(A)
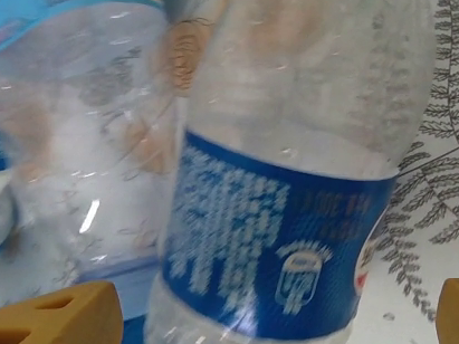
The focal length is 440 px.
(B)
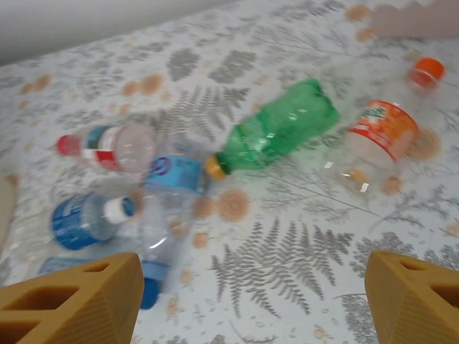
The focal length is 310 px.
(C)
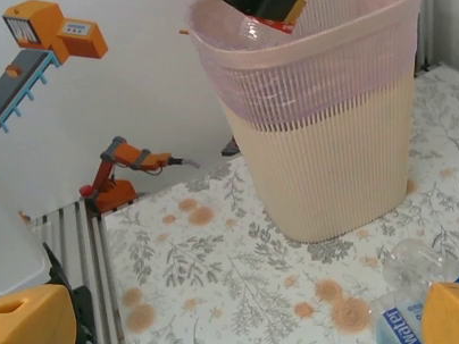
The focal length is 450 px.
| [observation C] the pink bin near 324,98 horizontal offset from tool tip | Right by 78 millimeters. |
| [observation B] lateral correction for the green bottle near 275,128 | Right. |
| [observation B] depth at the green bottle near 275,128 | 324 millimeters. |
